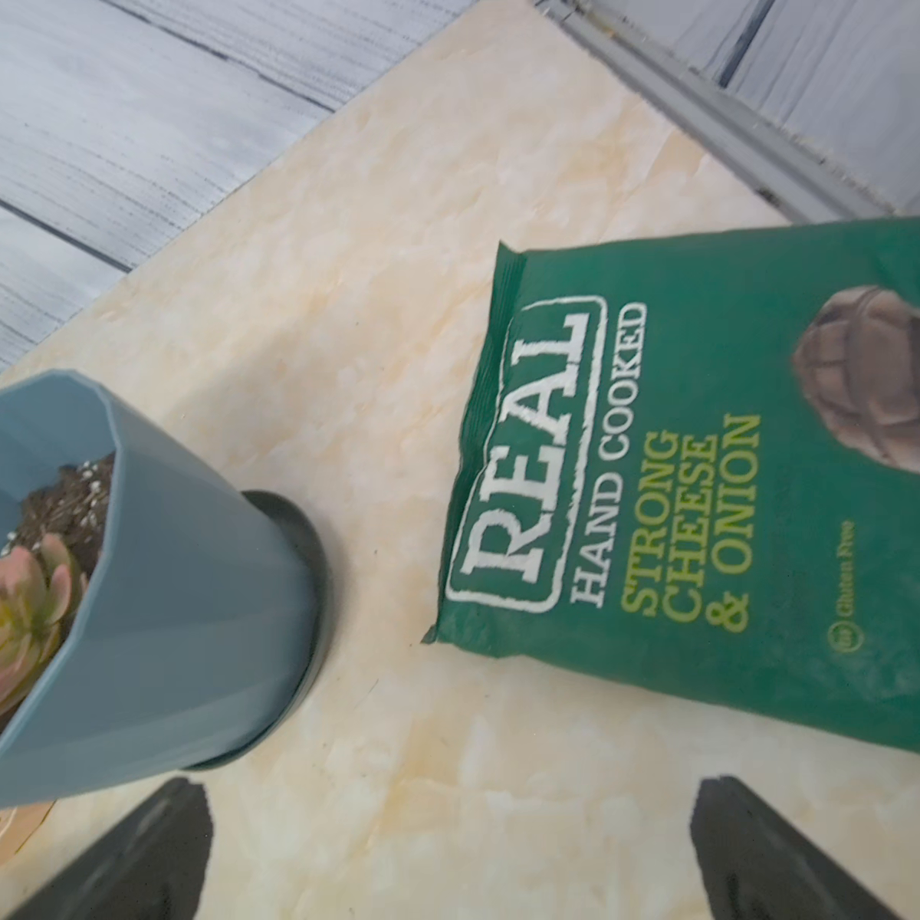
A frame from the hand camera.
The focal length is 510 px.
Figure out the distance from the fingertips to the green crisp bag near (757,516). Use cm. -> 13.0
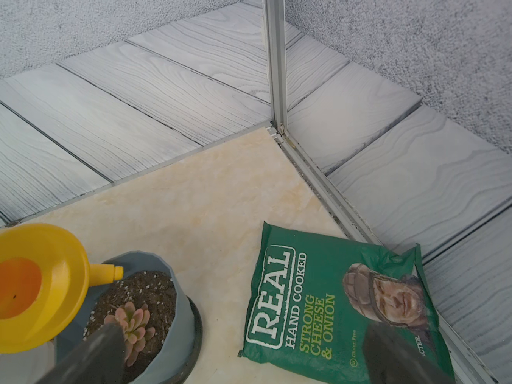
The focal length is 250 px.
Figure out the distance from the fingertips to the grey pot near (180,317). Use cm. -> 21.2
